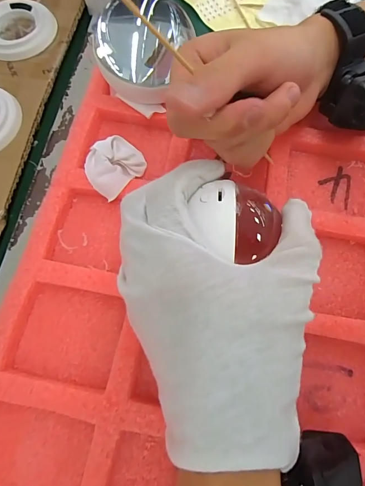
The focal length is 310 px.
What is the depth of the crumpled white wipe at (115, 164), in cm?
23.6
